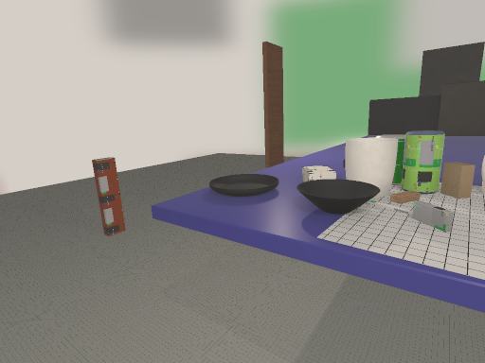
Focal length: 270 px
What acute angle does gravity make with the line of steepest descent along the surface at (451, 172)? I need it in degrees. 0
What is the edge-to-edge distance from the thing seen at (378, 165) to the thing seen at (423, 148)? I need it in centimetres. 2
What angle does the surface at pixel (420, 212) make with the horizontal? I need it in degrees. 90
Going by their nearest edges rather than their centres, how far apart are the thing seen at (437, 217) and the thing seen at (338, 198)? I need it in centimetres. 5
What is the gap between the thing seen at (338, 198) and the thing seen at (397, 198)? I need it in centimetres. 6
